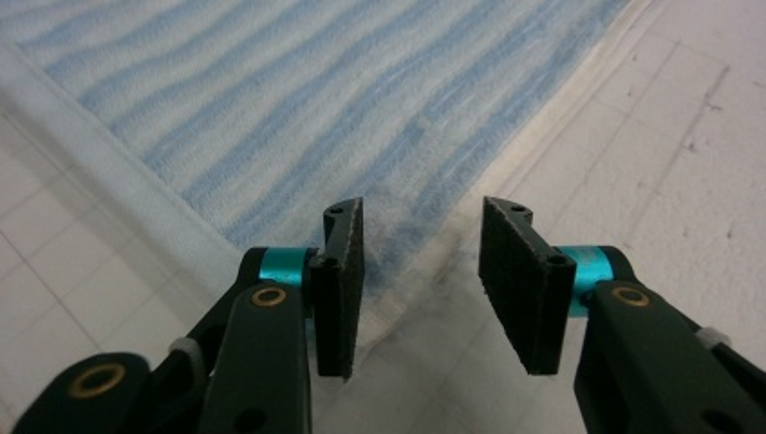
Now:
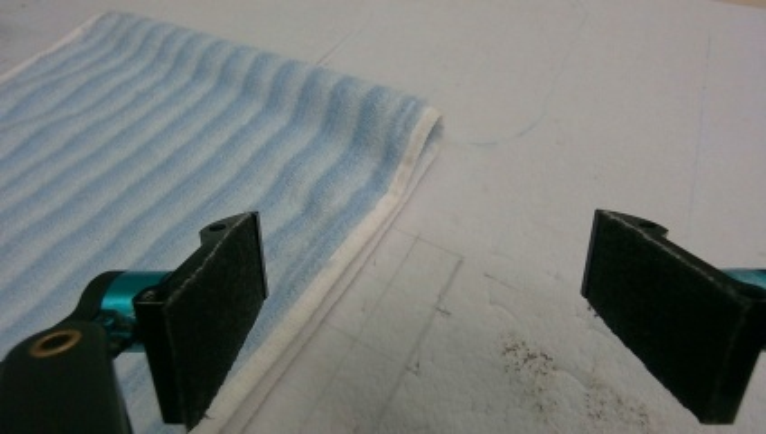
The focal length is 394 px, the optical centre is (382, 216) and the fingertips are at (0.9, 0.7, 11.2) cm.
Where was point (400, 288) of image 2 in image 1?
[666, 81]
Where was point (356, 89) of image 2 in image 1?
out of view
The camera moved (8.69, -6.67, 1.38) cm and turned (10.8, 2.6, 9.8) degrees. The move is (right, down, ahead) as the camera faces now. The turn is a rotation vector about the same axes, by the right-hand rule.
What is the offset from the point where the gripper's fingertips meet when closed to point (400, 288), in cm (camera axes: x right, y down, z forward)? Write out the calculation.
Same point in image 1: (666, 81)
Lens distortion: small
With the camera's turn undone = (666, 81) rotated by (-10.8, -2.6, -9.8) degrees = (607, 122)
Shift in x = 607 - 400 = 207 px
Pixels from centre = 607 - 382 = 225 px
Depth = (focal length * move right - pixels from centre * move ahead) / shift = (394 * 8.69 - 225 * 1.38) / 207 = (3423.86 - 310.5) / 207 = 3113.36 / 207 = 15.0 cm
Right of the camera = (x - centre x) * depth / focal length = (400 - 382) * 15.0 / 394 = 0.7 cm
Down from the camera = (y - centre y) * depth / focal length = (288 - 216) * 15.0 / 394 = 2.7 cm
From the fingertips = (right, down, depth) - fingertips = (0.7, 2.7, 15.0) - (0.9, 0.7, 11.2) = (-0.2, 2.0, 3.8) cm
Is that point where the fingertips would close? no
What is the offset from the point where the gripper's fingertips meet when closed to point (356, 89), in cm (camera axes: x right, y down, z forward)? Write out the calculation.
Same point in image 1: out of view, so can't triangulate
Depth ≈ 18.7 cm
Right of the camera = (x - centre x) * depth / focal length = (356 - 382) * 18.7 / 394 = -1.2 cm
Down from the camera = (y - centre y) * depth / focal length = (89 - 216) * 18.7 / 394 = -6.0 cm
From the fingertips = (right, down, depth) - fingertips = (-1.2, -6.0, 18.7) - (0.9, 0.7, 11.2) = (-2.1, -6.7, 7.5) cm
Is that point where the fingertips would close? no
